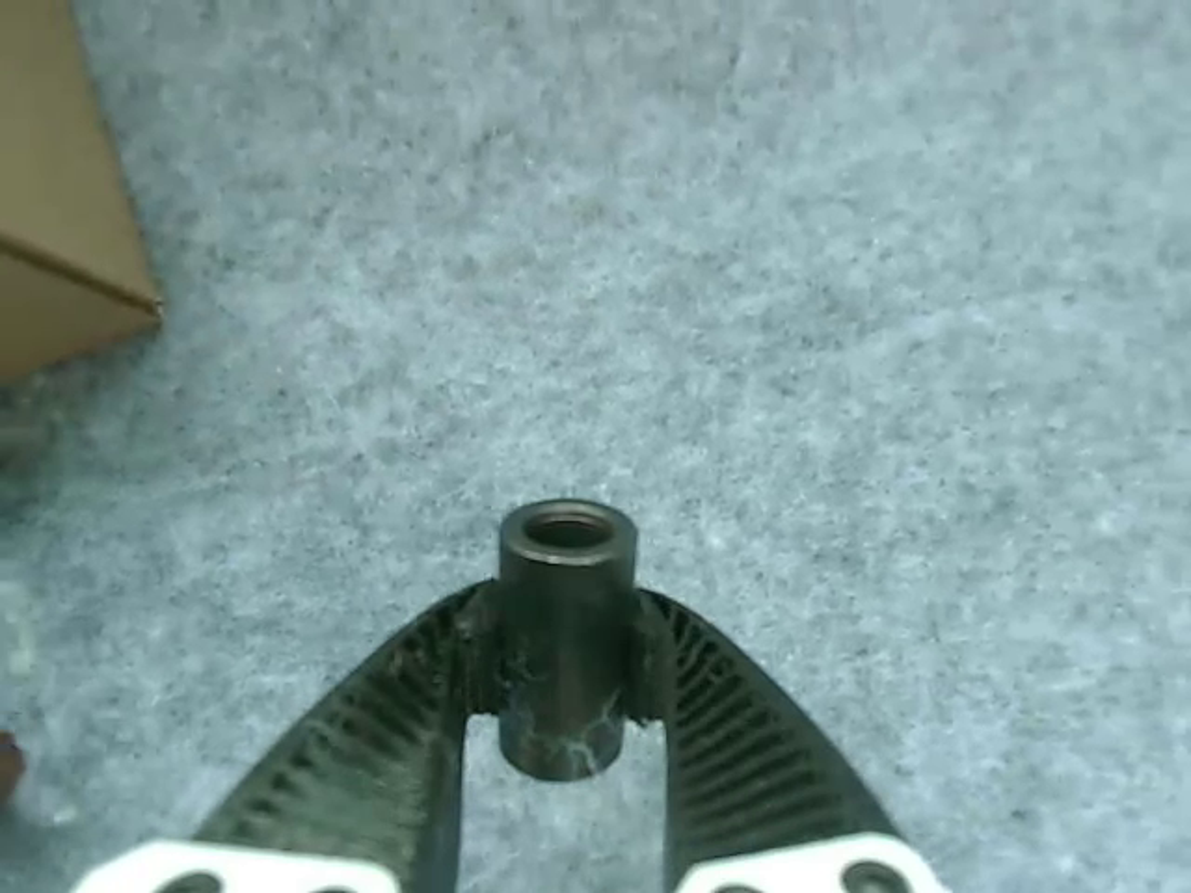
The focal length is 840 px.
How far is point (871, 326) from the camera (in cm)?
16.3
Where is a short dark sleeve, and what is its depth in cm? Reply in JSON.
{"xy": [566, 566], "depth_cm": 10.6}
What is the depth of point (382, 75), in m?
0.179
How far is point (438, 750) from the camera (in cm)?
9.2
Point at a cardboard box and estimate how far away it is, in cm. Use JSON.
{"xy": [54, 203], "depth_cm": 15.2}
